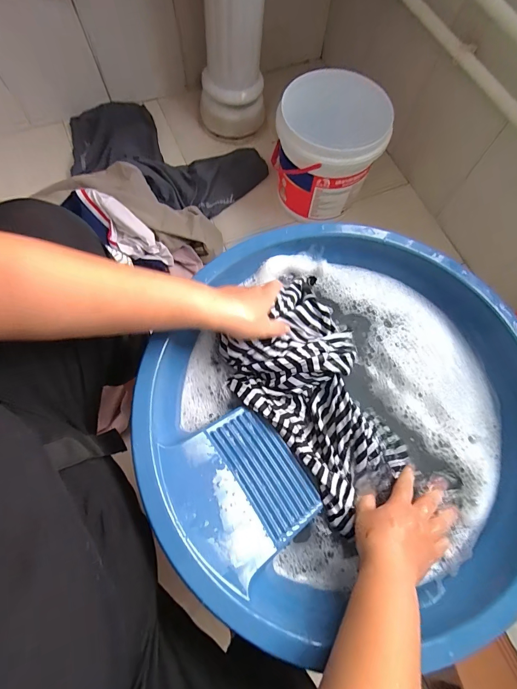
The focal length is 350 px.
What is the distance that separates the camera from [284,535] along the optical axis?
1.245 ft

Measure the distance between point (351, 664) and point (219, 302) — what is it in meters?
0.333

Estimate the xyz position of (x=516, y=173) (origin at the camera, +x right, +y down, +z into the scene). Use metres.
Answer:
(0.567, -0.374, 0.759)

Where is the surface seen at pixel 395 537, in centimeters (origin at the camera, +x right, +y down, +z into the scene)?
(14.3, 20.1, 36.2)

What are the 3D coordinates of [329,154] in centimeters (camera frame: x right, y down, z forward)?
(15.5, -41.5, 75.7)

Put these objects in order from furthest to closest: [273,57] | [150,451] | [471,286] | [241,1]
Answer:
[273,57] > [241,1] > [471,286] > [150,451]

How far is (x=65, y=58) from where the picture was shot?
996mm

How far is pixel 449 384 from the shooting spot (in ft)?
1.534

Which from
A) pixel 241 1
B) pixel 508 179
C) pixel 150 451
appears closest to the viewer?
pixel 150 451

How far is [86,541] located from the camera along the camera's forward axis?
240 millimetres

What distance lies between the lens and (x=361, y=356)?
1.579 feet

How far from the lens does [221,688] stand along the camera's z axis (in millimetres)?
348

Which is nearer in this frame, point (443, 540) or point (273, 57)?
point (443, 540)

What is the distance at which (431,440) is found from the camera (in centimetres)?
44.5

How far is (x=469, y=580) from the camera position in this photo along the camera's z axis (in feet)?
1.212

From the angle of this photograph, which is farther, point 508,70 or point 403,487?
point 508,70

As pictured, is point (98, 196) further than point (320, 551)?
Yes

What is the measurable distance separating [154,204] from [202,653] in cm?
88.9

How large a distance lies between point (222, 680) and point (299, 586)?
0.379 ft

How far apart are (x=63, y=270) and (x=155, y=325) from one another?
0.094m

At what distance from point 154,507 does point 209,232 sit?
2.226ft

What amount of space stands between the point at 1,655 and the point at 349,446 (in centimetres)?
36.7

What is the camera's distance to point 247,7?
0.895m
